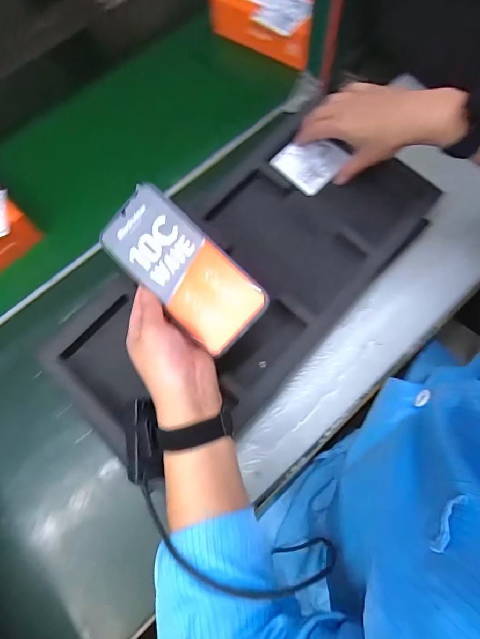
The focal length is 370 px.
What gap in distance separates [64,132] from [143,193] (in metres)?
0.61

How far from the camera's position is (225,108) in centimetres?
78.3

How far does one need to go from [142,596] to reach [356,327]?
0.41 meters

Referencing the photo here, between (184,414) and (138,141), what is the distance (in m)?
0.77

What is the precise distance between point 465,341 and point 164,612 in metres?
1.02

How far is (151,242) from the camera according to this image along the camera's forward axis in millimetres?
362

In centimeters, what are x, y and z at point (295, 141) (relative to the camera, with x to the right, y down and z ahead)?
(7.4, -23.7, 48.8)

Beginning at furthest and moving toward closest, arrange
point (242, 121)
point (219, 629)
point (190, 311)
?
point (242, 121), point (190, 311), point (219, 629)

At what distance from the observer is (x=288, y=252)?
448 millimetres

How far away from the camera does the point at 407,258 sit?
48.9cm

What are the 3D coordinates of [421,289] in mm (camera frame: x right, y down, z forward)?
(243, -40, 490)

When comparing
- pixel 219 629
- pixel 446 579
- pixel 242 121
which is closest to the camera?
pixel 446 579

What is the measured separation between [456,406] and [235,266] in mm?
219

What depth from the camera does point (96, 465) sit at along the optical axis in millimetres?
454

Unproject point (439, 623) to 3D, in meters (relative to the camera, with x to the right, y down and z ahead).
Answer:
(0.089, 0.135, 0.163)

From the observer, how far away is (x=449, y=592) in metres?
0.17

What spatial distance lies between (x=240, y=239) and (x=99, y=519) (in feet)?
1.24

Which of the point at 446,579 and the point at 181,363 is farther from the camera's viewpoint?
the point at 181,363

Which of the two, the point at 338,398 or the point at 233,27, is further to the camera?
the point at 233,27

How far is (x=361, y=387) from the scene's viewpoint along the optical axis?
0.46 metres

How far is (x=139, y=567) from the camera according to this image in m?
0.43

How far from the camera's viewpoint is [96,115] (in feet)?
2.58

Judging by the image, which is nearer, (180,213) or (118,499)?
(180,213)
